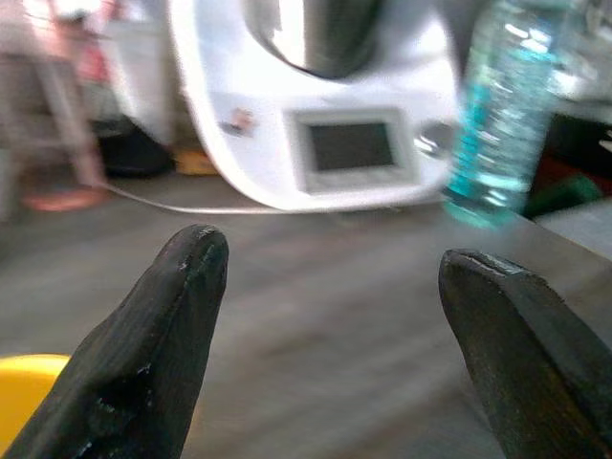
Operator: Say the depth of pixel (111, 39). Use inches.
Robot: 17
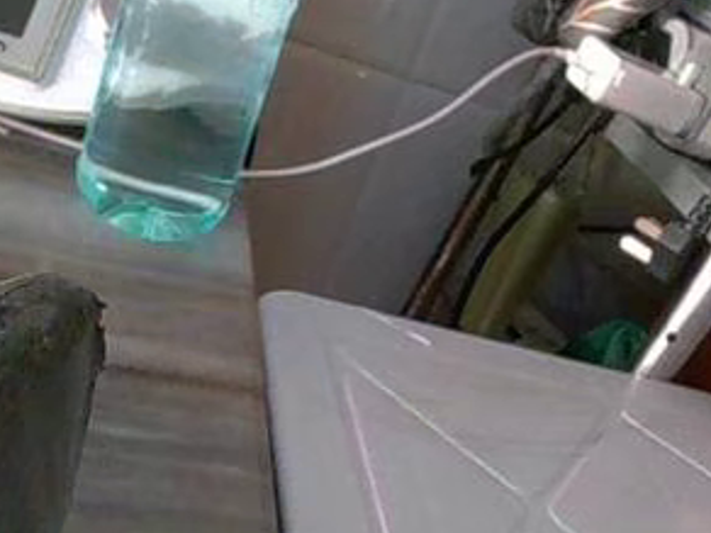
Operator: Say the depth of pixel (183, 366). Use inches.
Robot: 14
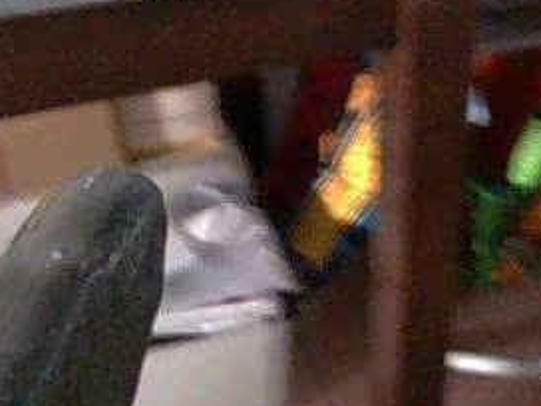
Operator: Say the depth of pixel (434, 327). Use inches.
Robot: 32
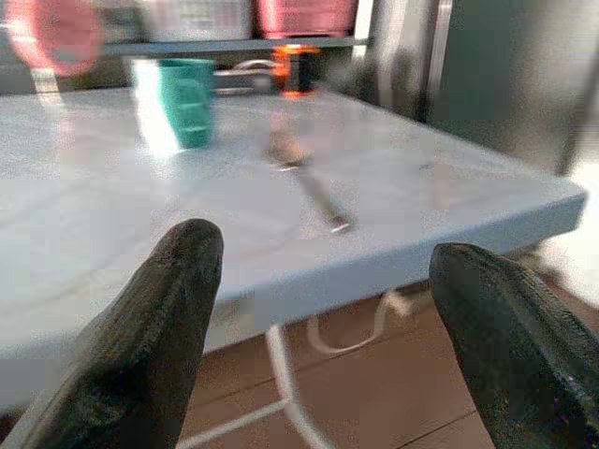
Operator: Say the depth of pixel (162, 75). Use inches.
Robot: 16
